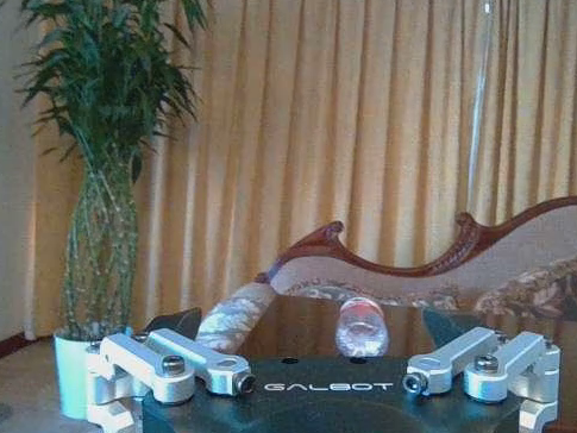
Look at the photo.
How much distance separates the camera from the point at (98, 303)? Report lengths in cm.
Around 217 cm
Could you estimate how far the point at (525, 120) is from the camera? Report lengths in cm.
Around 250 cm
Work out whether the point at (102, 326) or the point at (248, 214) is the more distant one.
The point at (248, 214)
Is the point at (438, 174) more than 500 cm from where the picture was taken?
No
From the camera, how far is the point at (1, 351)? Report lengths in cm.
Around 257 cm
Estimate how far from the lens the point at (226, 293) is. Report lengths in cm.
Around 267 cm
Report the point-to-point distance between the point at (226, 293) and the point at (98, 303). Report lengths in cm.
Around 73 cm
